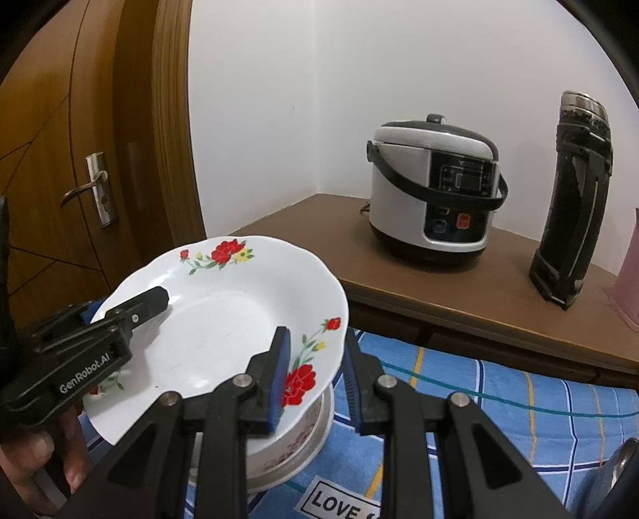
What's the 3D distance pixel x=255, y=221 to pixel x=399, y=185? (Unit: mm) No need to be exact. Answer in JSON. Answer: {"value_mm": 322}
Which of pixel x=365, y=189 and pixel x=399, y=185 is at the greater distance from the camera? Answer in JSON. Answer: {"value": "pixel x=365, y=189"}
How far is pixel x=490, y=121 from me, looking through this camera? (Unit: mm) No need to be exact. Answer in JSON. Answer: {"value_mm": 379}
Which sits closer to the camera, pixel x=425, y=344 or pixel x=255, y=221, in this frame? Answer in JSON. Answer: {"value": "pixel x=425, y=344"}
